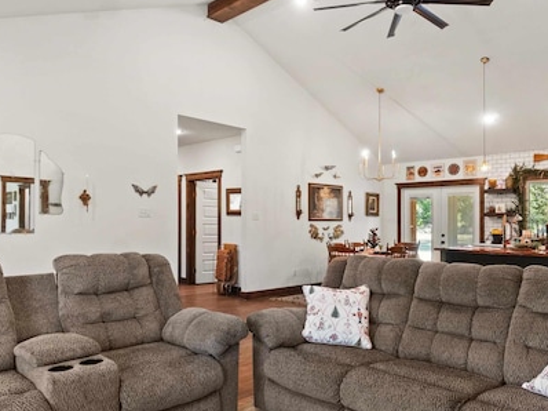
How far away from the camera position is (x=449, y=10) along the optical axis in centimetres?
567

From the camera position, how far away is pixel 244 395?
3521 mm

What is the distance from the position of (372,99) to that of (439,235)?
9.81ft

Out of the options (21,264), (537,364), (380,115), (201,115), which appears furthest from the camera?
(380,115)

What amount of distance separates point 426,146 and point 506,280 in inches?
262

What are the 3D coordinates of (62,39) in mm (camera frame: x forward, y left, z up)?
(5459, 2198, 1726)

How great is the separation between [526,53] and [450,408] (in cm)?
518

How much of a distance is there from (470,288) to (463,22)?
4.03m

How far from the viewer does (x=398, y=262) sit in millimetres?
3225

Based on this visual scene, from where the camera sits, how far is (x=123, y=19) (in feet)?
19.4

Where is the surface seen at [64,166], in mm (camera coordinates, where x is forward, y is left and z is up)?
(5486, 2212, 410)

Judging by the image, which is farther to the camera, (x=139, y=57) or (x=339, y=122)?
(x=339, y=122)

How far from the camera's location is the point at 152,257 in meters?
3.58

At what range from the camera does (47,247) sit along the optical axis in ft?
17.7

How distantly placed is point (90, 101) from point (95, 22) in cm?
86

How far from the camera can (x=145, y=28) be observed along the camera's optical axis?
241 inches

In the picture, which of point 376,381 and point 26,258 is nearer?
point 376,381

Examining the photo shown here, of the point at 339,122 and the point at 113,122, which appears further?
the point at 339,122

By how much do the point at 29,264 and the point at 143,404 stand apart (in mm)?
3328

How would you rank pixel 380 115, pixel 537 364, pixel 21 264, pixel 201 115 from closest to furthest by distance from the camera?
pixel 537 364
pixel 21 264
pixel 201 115
pixel 380 115

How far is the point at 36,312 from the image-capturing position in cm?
303

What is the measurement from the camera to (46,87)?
535 centimetres

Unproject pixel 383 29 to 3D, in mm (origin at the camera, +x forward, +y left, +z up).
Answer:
(6363, -1364, 2174)
